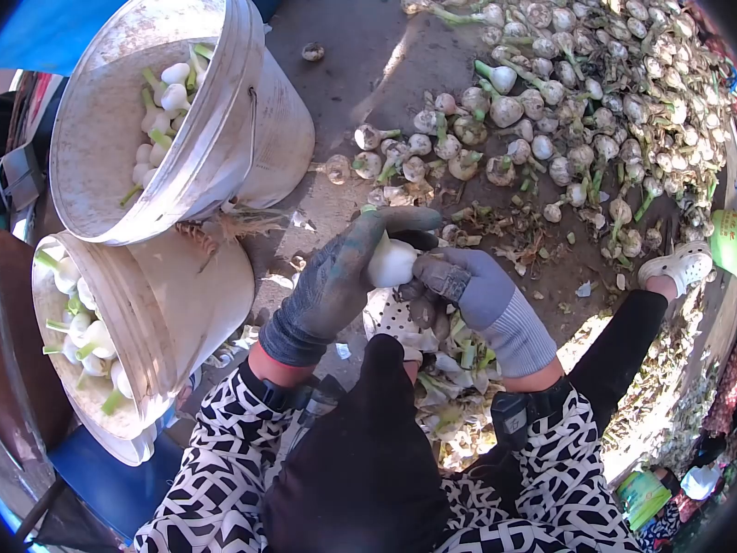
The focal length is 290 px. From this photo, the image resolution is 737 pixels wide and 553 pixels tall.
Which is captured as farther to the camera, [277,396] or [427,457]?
[277,396]

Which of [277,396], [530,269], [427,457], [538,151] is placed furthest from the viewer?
[530,269]

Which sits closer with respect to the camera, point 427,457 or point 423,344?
point 427,457

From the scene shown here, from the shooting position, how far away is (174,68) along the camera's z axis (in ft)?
0.832

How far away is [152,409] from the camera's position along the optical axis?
24.1cm

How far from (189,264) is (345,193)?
11.81 inches

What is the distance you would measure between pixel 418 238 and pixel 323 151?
33.6cm

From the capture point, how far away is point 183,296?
1.029 ft

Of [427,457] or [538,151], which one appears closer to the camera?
[427,457]

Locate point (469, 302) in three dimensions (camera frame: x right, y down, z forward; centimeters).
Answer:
(8.4, 2.2, 22.7)

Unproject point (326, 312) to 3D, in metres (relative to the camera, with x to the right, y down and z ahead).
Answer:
(-0.031, 0.027, 0.214)

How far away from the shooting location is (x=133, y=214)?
16.5 centimetres

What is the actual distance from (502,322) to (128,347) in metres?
0.361

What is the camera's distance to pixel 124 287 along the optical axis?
22.1 centimetres

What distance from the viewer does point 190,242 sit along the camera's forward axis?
1.254ft

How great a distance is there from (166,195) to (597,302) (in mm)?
816

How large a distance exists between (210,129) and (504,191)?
0.504 meters

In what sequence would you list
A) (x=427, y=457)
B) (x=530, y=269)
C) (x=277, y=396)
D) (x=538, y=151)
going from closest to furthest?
(x=427, y=457) → (x=277, y=396) → (x=538, y=151) → (x=530, y=269)

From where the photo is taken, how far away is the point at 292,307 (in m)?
0.232

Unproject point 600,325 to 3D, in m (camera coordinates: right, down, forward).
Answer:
(0.599, 0.129, 0.544)

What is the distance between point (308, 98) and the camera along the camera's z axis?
18.62 inches

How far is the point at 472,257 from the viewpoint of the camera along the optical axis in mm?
244

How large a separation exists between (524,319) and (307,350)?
19.9cm
